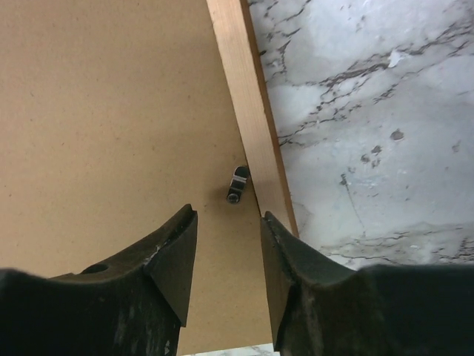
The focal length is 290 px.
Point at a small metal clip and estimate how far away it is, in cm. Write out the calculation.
Pixel: (241, 173)
Opposite edges: (231, 203), (244, 166)
Size in the image = √((244 - 231)² + (203 - 166)²) = 39 px
Physical size ≈ 2.3 cm
Distance from the camera = focal length · physical size / size in the image = 290 · 2.3 / 39 = 17.1 cm
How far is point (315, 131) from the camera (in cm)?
15.7
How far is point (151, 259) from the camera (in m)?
0.08
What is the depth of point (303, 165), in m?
0.17
